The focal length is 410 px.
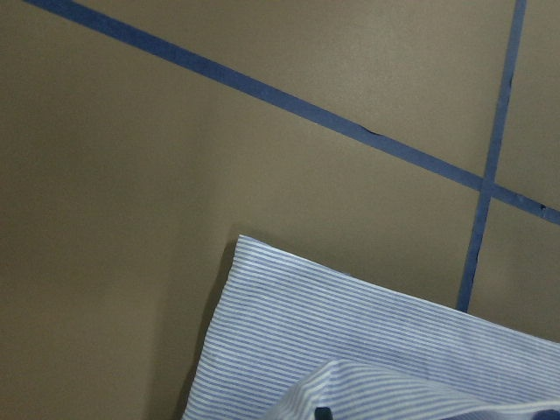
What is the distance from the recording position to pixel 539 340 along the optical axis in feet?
0.88

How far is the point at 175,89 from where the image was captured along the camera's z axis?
0.22 meters

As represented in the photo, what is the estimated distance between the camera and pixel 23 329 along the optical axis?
0.19 metres

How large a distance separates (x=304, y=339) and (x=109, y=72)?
0.580 feet

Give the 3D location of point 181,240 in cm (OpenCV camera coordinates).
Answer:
(-5.2, 1.5, 21.4)

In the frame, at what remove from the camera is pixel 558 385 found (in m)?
0.27

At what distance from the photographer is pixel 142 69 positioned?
21.3cm

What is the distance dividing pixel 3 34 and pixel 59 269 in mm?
116

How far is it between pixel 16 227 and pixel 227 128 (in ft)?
0.38

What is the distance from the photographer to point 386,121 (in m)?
0.26

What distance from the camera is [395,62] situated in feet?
0.86

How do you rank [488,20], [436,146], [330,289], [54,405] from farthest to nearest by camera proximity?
[488,20]
[436,146]
[330,289]
[54,405]

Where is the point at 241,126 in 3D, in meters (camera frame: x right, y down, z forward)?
(-0.022, -0.048, 0.228)

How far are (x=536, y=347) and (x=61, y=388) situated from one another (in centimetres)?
28.3

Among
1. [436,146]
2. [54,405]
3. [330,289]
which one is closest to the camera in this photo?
[54,405]

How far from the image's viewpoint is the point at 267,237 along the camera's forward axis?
0.23m

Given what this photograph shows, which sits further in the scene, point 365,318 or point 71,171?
point 365,318

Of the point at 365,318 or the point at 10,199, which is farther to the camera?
the point at 365,318

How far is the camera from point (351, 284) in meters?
0.24

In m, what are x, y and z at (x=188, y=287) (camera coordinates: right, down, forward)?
(-0.048, 0.039, 0.214)

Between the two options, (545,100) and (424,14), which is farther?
(545,100)

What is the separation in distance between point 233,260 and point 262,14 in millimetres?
143

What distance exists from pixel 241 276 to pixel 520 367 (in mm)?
193
